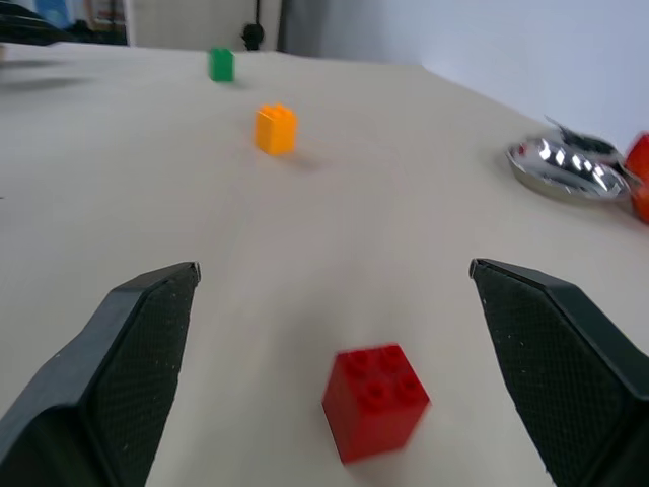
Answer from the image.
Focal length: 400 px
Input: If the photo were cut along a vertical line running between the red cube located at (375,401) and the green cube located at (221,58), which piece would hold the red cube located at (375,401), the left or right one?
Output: Right
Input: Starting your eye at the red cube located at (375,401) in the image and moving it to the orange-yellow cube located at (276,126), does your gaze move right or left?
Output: Left
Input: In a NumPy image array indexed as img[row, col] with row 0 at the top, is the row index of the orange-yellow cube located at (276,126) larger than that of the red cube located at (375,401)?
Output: No
